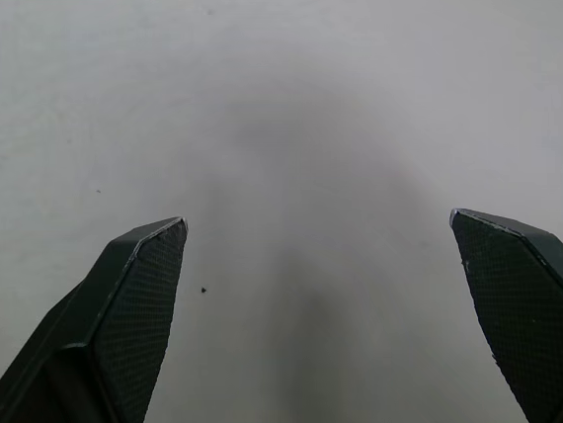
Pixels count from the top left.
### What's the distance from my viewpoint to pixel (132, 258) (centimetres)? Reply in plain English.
Pixel (132, 258) sits about 7.1 centimeters away.

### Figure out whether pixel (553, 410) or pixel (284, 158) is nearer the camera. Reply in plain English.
pixel (553, 410)

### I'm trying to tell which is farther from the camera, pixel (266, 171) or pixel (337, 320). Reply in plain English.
The farther one is pixel (266, 171).

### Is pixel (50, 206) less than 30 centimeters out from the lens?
yes

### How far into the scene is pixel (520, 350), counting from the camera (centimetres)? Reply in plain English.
That's 7.3 centimeters.

